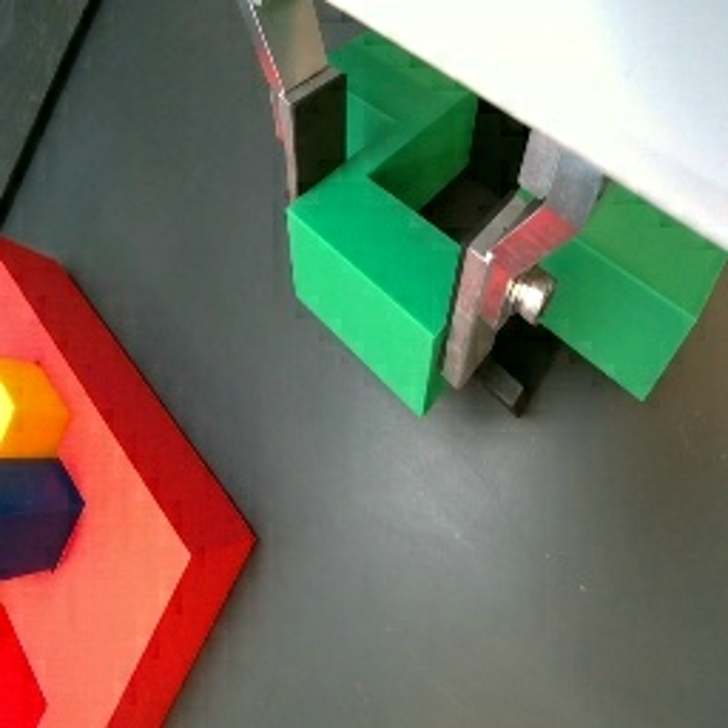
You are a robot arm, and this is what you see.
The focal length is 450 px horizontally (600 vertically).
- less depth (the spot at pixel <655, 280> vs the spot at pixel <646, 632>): spot at pixel <655, 280>
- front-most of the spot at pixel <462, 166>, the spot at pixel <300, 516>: spot at pixel <462, 166>
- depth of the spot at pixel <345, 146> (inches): 6.8
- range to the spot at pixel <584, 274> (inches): 6.1
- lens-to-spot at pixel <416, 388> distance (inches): 5.8
